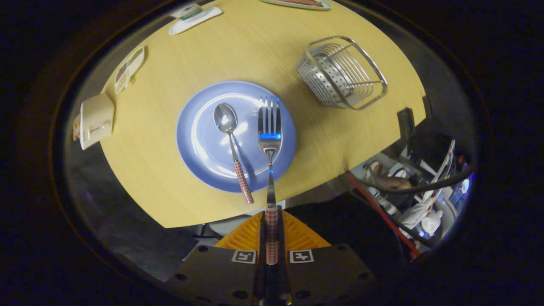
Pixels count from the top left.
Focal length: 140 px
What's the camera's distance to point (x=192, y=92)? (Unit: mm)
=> 178 millimetres
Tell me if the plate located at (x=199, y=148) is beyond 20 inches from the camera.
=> no
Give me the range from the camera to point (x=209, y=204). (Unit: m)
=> 0.283 metres
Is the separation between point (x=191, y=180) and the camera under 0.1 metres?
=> no
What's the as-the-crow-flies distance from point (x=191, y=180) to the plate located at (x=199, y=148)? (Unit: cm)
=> 9.3 centimetres
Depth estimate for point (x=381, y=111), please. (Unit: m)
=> 0.202 metres
